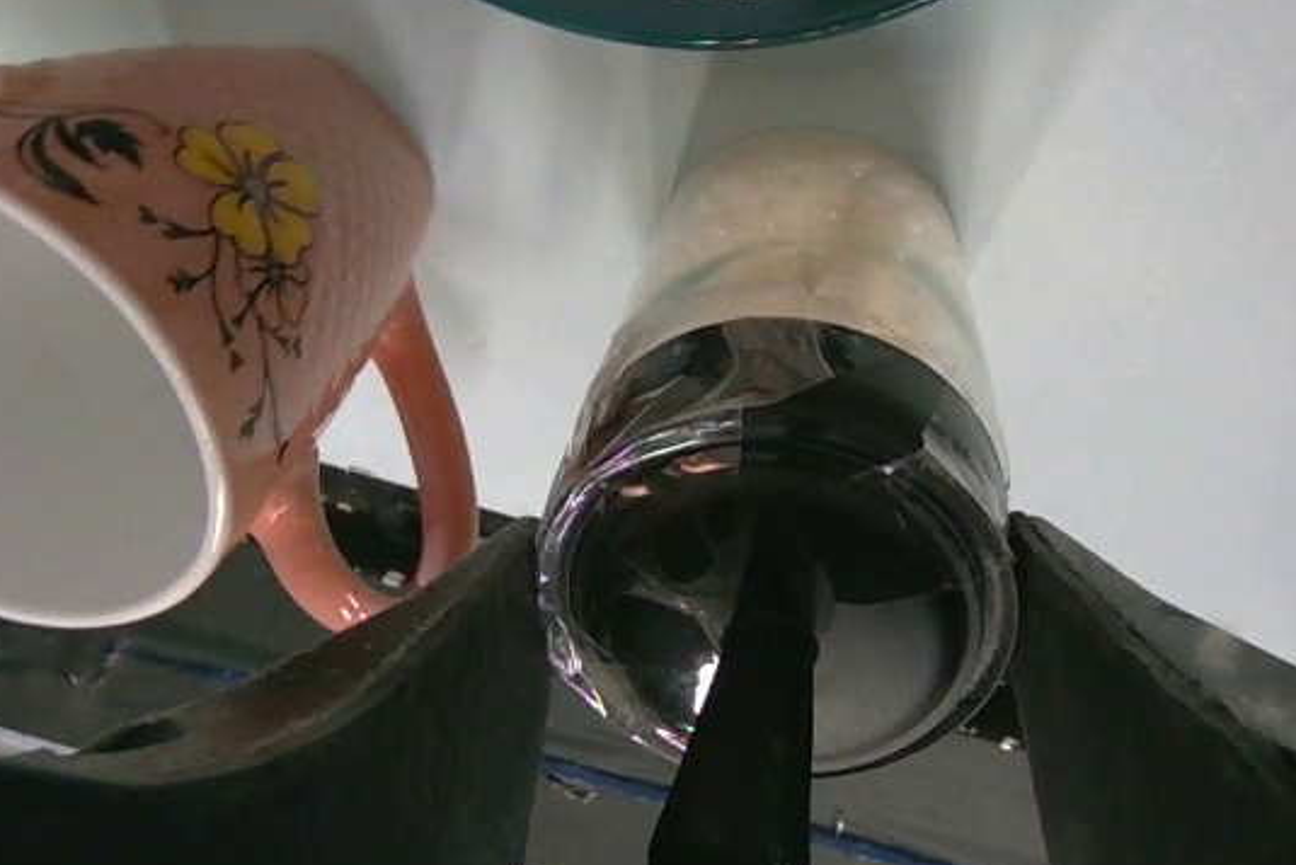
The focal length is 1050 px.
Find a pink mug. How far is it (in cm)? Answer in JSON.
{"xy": [81, 248], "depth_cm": 13.0}
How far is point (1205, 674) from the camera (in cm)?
8.9
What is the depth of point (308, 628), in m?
0.310
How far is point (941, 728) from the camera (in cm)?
13.6
